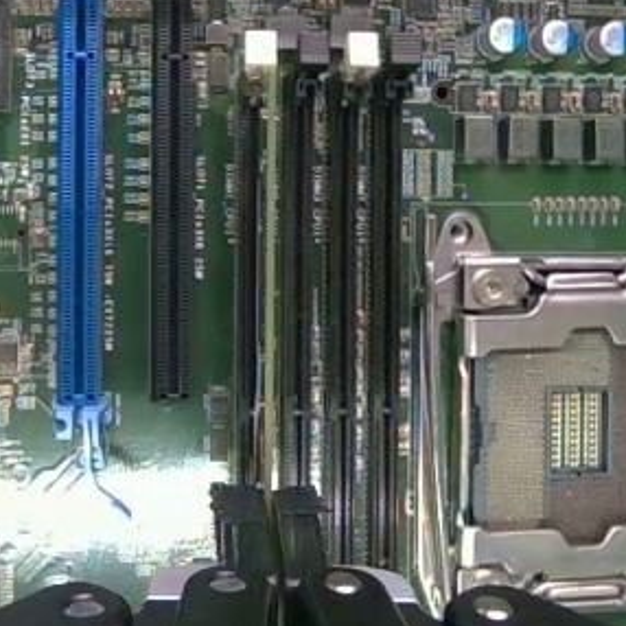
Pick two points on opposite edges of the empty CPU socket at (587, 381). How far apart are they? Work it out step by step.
Real span ≈ 8.1 cm
Edges: (586, 599), (589, 253)
Span in pixels = √((589 − 586)² + (599 − 253)²) = 346 px
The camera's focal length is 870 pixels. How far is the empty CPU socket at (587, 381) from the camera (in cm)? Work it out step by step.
Distance = focal length × real span ÷ span in pixels = 870 × 8.1 ÷ 346 = 20.4 cm
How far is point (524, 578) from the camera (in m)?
0.199
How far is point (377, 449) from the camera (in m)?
0.200
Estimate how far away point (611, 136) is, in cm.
20.3
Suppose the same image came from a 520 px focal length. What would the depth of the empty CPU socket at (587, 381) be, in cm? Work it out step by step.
Distance = focal length × real span ÷ span in pixels = 520 × 8.1 ÷ 346 = 12.2 cm
